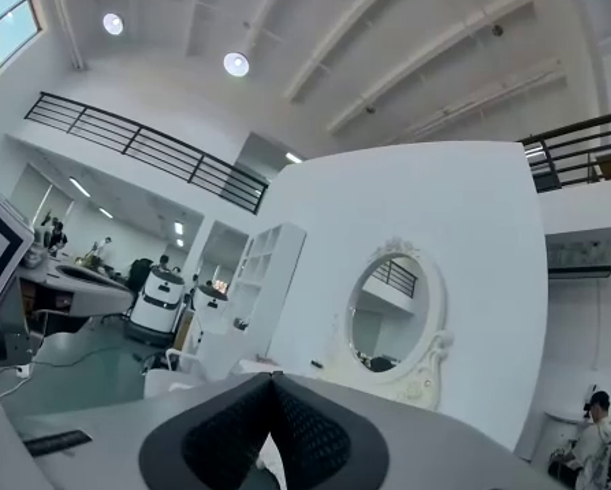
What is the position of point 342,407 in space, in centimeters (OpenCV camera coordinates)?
(1.8, 6.6, 7.1)

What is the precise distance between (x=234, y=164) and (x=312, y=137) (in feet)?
7.708

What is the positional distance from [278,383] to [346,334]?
1.044 m

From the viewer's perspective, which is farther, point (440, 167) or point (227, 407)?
point (440, 167)

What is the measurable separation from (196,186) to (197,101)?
7.747 feet

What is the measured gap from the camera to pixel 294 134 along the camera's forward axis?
5158 millimetres

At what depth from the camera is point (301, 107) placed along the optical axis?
16.498 ft

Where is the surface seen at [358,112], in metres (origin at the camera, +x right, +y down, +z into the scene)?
(1.390, -3.275, 4.767)

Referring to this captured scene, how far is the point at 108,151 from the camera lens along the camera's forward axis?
275.4cm

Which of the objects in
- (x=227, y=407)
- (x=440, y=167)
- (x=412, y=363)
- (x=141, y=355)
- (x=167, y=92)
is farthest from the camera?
(x=167, y=92)

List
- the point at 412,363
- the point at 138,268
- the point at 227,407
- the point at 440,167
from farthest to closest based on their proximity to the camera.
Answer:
the point at 138,268 → the point at 440,167 → the point at 412,363 → the point at 227,407

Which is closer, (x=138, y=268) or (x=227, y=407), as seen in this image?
(x=227, y=407)

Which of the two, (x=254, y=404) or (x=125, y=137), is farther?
(x=125, y=137)

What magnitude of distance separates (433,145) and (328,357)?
1.377 metres

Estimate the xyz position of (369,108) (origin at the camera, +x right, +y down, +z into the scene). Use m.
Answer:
(1.636, -3.319, 4.634)

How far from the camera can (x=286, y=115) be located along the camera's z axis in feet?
16.494

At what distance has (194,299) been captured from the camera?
2.729 meters

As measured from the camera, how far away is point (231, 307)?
2.273m

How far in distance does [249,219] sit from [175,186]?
159.3 cm

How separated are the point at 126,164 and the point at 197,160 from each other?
4.625ft

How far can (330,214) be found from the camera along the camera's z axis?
175.9cm

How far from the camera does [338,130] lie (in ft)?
17.922

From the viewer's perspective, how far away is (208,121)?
412.9cm
